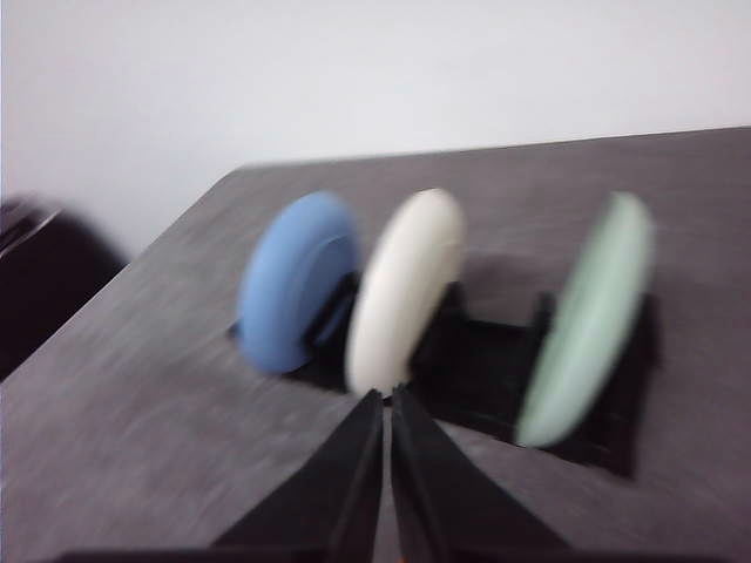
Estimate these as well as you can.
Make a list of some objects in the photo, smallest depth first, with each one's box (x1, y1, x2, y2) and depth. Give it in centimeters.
white plate: [345, 189, 465, 395], 41.1 cm
blue plate: [238, 191, 359, 373], 48.7 cm

